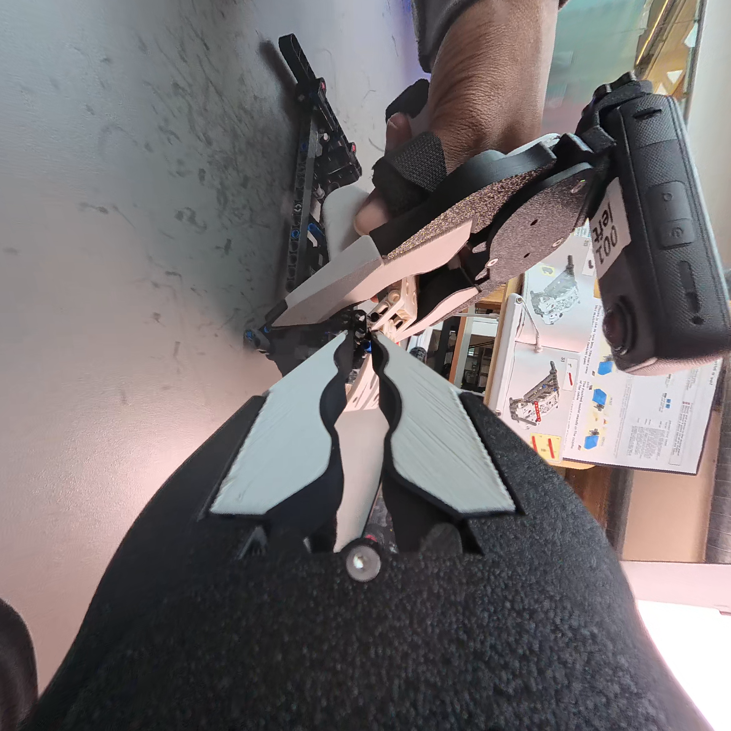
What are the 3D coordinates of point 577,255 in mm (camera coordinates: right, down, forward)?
(356, -185, 515)

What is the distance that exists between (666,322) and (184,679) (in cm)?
15.9

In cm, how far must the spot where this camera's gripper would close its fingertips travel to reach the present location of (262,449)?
8.8

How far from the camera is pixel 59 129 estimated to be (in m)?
0.09

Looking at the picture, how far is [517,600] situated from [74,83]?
0.17m

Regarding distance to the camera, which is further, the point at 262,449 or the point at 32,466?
the point at 32,466

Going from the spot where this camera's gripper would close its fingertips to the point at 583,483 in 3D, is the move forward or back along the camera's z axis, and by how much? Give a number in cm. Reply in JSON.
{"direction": "forward", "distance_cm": 366.2}

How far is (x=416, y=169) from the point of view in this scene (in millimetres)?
128

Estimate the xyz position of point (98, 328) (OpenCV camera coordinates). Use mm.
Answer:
(-98, -14, 112)

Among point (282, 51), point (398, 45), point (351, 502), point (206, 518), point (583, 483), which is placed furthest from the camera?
point (583, 483)

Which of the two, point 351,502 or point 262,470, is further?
point 351,502

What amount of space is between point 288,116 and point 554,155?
0.15 metres

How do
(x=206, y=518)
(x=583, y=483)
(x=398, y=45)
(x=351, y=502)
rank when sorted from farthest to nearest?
(x=583, y=483) > (x=351, y=502) > (x=398, y=45) > (x=206, y=518)

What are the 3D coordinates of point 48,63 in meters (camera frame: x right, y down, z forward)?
(-0.093, -0.088, 0.090)

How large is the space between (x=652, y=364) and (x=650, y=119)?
0.10m

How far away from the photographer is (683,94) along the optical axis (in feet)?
11.65

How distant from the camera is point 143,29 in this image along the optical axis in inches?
4.30

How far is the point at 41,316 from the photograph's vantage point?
9.7cm

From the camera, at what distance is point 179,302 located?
0.14 metres

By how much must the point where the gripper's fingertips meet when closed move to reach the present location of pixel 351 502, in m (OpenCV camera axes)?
(-0.018, 0.196, 0.254)

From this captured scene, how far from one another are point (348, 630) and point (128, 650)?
1.19 inches

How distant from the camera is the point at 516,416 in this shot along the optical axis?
1.715 ft

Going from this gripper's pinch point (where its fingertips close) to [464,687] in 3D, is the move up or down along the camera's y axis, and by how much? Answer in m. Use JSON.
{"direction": "down", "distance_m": 0.056}

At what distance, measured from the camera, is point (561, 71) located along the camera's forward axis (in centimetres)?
407.0

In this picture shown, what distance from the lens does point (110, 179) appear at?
4.25 inches

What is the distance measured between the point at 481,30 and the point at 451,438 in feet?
0.53

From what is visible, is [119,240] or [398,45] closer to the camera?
[119,240]
